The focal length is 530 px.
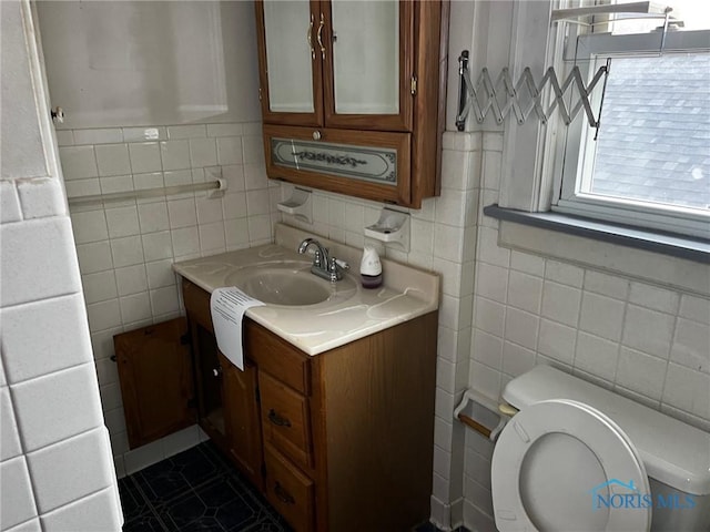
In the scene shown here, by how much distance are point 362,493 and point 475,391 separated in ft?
1.51

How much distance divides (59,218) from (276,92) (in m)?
1.34

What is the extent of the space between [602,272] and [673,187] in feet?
0.77

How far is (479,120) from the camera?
1.35 m

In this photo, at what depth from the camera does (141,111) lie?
5.88 ft

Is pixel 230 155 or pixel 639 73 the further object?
pixel 230 155

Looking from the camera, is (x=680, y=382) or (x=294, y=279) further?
(x=294, y=279)

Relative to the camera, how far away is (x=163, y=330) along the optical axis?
1.97 metres

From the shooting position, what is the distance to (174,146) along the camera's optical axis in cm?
189

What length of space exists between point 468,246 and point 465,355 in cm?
35

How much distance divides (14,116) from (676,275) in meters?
1.19

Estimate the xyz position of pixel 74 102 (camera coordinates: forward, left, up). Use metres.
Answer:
(1.67, 0.89, 0.52)

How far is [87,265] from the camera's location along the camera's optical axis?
180 centimetres

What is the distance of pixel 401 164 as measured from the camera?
1430 mm

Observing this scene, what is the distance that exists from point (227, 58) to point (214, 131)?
267mm

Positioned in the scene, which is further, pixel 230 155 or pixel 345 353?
pixel 230 155

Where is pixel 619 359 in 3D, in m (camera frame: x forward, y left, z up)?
(1.25, -0.63, -0.22)

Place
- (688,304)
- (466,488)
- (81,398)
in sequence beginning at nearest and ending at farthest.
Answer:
(81,398)
(688,304)
(466,488)

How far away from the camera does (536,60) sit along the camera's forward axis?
49.8 inches

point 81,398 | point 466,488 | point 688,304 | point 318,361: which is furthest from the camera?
point 466,488

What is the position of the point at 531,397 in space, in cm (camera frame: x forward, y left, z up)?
(126, -42, -31)

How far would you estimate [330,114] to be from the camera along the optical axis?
1.61 meters

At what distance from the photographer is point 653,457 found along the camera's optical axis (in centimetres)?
103
